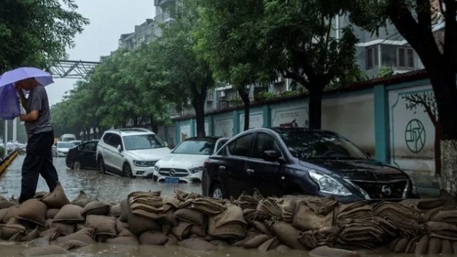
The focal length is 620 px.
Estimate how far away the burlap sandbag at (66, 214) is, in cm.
714.8
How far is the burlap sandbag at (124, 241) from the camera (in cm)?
691.4
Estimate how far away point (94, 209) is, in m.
7.293
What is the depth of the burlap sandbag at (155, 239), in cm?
686.7
